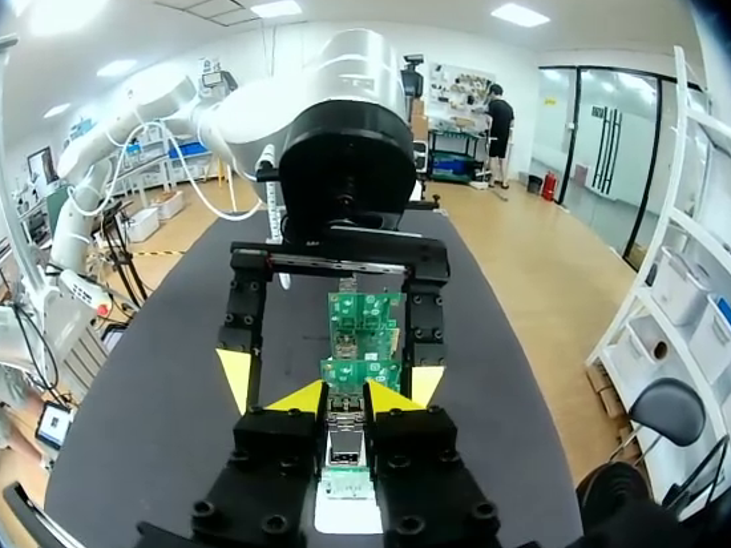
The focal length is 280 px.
I want to know how far the spot at x=214, y=173 is from the camera.
367.2 centimetres
I want to know how far the module at x=343, y=439 is from the camera.
12.1 centimetres
I want to know how far the boards at x=364, y=325 is from the camera.
26.6 centimetres
I want to know how far the spot at x=528, y=390 is from the camera.
31.1 centimetres
I want to know how far the spot at x=468, y=510 is from the camera.
4.9 centimetres
I want to know how far the spot at x=533, y=430 is from the camera.
26.0 centimetres
Checking: how far is the spot at x=169, y=228 from my camera right now?
251.7 centimetres
